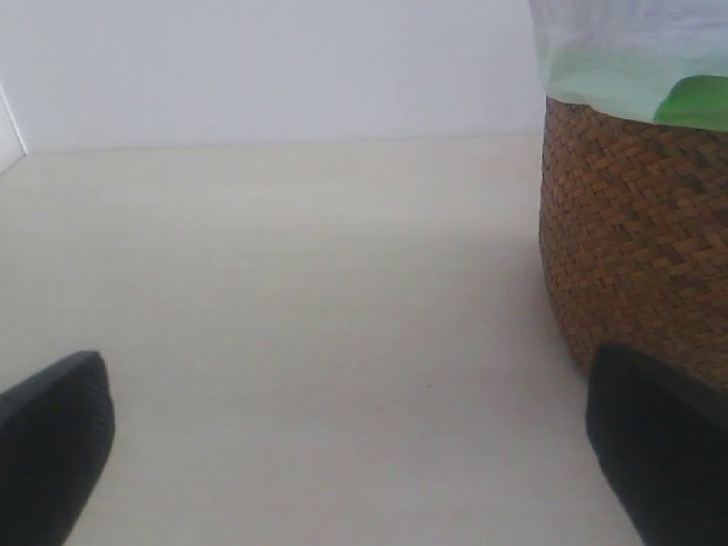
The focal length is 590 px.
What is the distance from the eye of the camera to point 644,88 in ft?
0.730

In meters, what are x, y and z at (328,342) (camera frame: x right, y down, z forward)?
(-0.024, 0.047, 0.402)

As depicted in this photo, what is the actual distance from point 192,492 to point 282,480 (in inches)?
1.85

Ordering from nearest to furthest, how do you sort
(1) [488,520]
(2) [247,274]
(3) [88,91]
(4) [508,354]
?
(1) [488,520]
(4) [508,354]
(2) [247,274]
(3) [88,91]

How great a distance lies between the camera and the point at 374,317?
419 millimetres

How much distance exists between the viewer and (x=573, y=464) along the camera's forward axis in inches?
12.25

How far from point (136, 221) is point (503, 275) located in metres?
0.340

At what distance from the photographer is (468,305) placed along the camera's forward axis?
42.3 cm

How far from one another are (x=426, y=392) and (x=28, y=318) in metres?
0.299

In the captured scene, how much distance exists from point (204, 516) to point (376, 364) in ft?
0.440

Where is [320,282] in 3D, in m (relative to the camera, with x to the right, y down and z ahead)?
(-0.034, 0.007, 0.457)

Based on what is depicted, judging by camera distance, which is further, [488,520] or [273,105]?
[273,105]

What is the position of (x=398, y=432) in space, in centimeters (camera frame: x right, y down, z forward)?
(1.9, 8.9, 33.6)

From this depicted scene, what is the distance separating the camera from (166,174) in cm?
63.9

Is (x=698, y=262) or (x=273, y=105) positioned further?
(x=273, y=105)

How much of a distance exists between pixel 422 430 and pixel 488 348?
80 mm

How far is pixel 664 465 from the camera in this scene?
97 millimetres

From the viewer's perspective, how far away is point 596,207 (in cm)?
29.6

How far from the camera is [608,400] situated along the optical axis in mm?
114

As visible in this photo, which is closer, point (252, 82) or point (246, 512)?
point (246, 512)

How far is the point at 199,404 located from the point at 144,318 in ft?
0.342

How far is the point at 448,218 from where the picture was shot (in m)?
0.529

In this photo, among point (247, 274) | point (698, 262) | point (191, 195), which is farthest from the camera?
point (191, 195)
